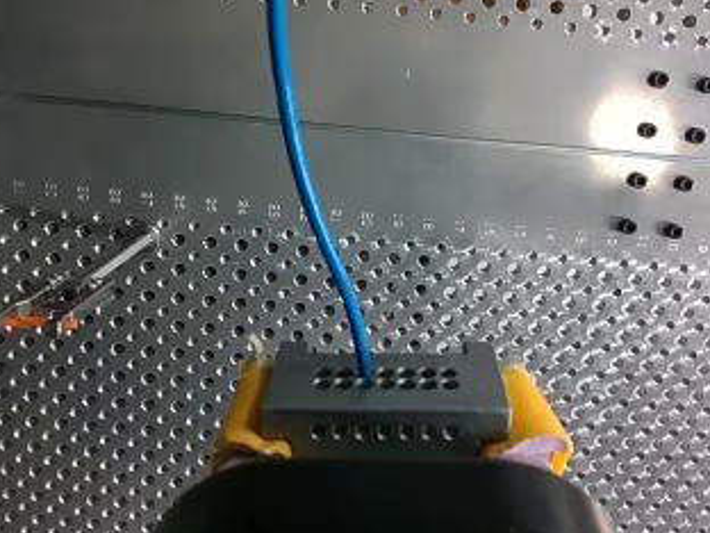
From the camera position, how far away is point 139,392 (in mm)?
478

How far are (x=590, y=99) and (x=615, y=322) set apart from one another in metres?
0.148

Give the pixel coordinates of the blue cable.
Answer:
(306,201)

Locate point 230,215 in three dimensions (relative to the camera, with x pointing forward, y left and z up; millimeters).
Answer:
(442, 79, 33)

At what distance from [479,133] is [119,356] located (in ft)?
0.921

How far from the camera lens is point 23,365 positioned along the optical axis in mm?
473

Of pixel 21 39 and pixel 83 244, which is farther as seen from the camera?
pixel 83 244

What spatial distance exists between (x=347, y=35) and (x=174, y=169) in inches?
5.31

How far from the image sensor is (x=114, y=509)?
50.4 centimetres

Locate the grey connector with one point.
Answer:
(387, 395)

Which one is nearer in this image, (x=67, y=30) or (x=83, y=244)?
(x=67, y=30)

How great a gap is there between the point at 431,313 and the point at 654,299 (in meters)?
0.149

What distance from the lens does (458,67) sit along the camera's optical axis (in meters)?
0.415

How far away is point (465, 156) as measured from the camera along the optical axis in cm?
42.9

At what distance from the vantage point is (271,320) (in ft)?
1.513

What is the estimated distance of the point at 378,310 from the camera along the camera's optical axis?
0.458 metres

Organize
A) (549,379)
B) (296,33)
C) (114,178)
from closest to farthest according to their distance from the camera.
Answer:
(296,33), (114,178), (549,379)

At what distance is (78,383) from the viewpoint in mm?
476

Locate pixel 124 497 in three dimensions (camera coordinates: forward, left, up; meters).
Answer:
(0.501, 0.168, -0.168)
